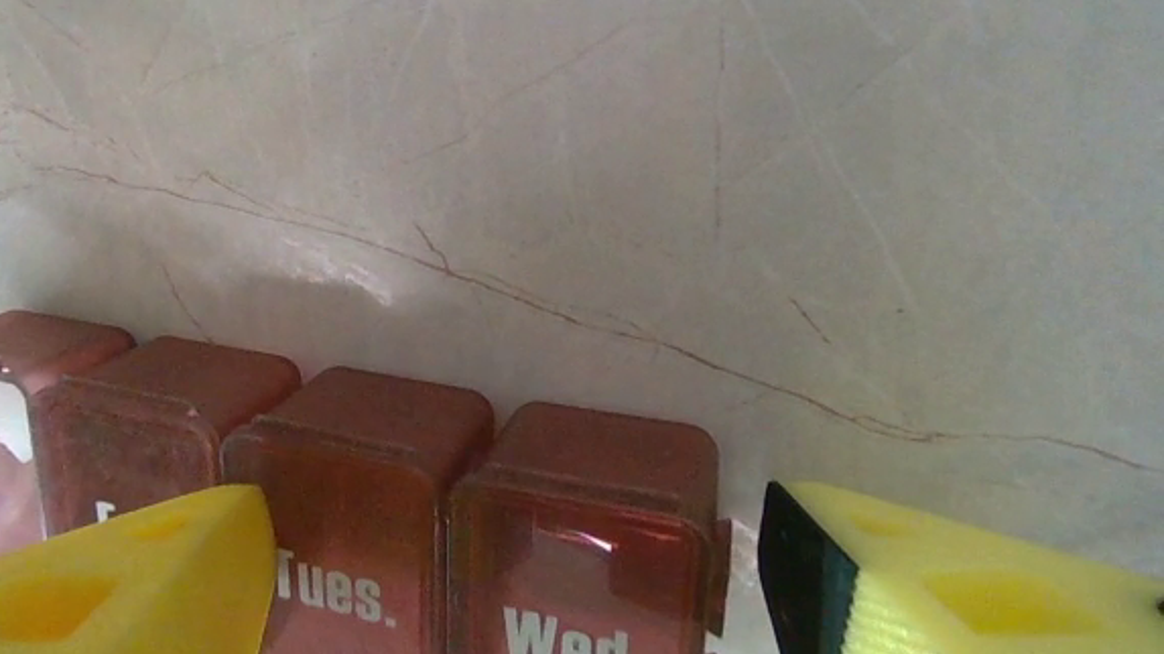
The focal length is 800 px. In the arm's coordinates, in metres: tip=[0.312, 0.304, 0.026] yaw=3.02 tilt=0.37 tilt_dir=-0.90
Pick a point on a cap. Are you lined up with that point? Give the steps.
Cap: pixel (358, 458)
Spot straight below the gripper: (517, 523)
Offset right in the image ≈ -0.016 m
Offset up in the image ≈ 0.010 m
Image right, in the arm's axes = (cos(yaw), sin(yaw)) = (cos(3.02), sin(3.02)) = (-0.993, 0.121)
Image up, in the arm's axes = (-sin(yaw), cos(yaw)) = (-0.121, -0.993)
Move = offset right × image right + offset up × image up = -0.016 × (-0.993, 0.121) + 0.010 × (-0.121, -0.993) = (0.015, -0.012) m
New position = tip + move = (0.312, 0.304) + (0.015, -0.012) = (0.327, 0.292) m
Length of the move = √(0.015² + (-0.012)²) = 0.019 m
Lined up (within 0.02 m)? 0.019 < 0.02, so yes
